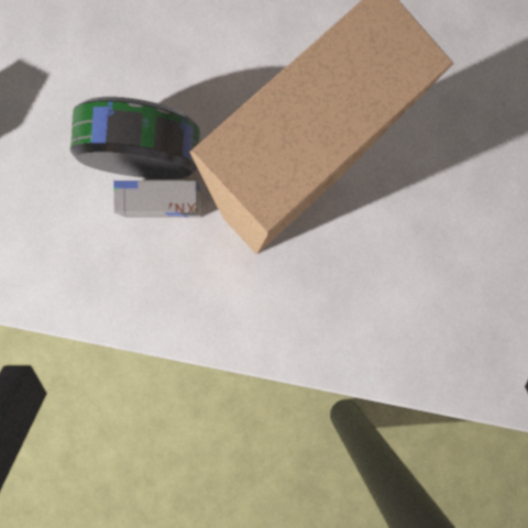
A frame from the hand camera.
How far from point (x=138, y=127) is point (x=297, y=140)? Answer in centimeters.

15.8

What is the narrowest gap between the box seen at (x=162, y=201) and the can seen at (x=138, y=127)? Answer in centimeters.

0.4

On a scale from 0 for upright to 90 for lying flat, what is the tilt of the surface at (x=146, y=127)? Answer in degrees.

69

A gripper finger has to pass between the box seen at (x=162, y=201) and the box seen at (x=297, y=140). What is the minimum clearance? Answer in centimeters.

1.8

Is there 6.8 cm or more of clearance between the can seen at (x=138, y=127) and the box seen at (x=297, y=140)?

Nope.

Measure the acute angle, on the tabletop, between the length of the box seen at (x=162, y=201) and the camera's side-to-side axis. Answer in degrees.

1

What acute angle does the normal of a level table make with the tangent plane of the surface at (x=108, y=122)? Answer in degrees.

80

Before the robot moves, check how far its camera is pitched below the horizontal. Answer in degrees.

88

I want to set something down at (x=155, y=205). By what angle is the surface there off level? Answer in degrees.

1

